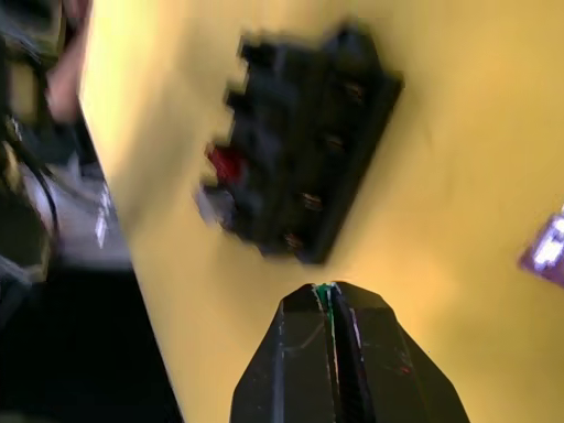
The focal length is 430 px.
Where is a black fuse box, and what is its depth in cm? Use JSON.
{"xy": [313, 109], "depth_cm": 12.7}
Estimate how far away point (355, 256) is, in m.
0.14
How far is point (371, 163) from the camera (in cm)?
13.8
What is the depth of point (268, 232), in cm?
14.3
